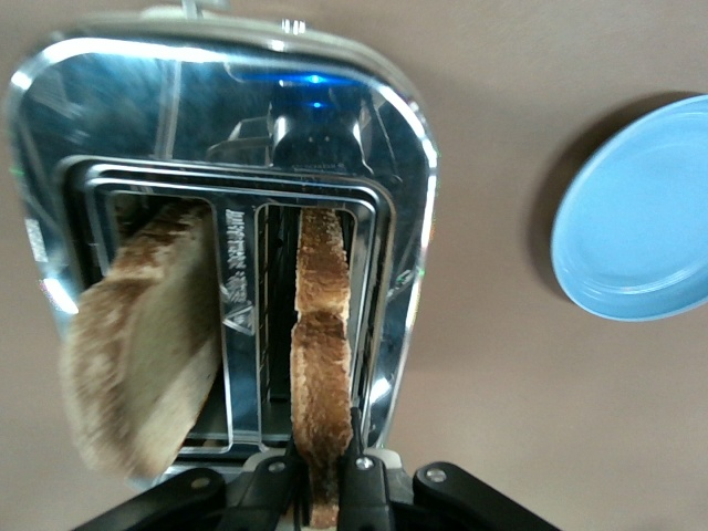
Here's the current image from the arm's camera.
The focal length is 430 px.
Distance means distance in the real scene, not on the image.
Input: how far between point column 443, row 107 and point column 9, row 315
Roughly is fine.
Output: 42 cm
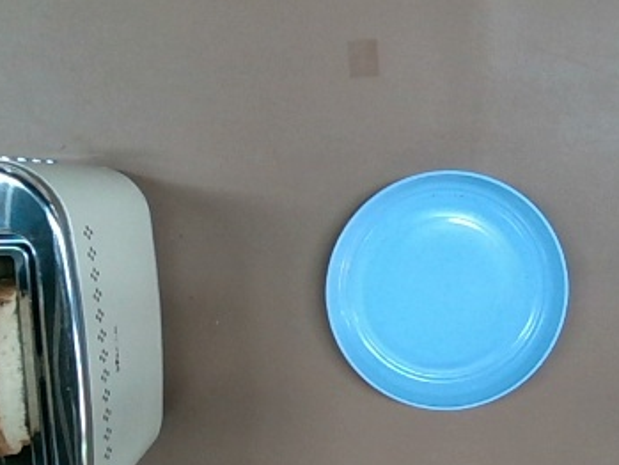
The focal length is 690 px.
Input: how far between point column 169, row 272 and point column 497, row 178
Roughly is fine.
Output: 29 cm
